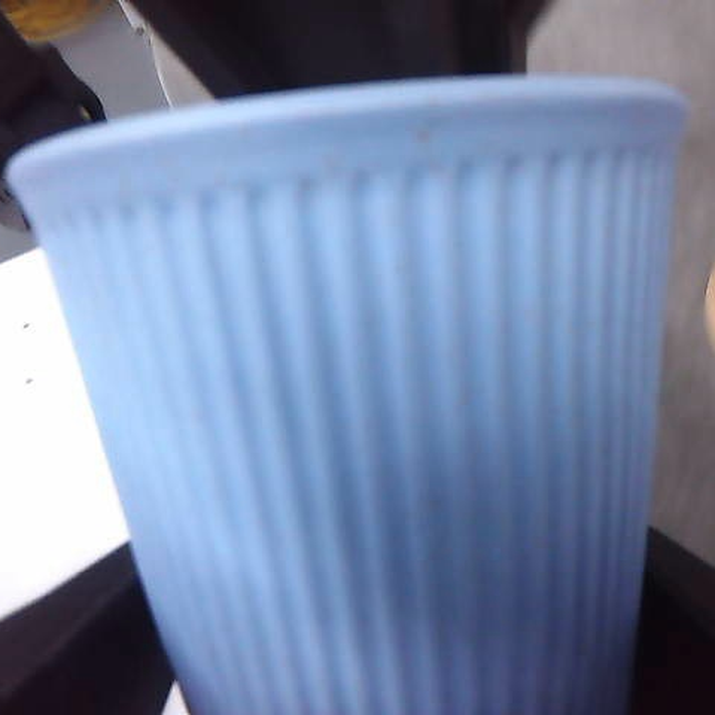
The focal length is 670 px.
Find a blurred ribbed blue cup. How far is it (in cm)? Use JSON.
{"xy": [367, 417], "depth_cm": 6.3}
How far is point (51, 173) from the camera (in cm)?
6.2
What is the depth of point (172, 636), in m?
0.084
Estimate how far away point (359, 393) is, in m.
0.063
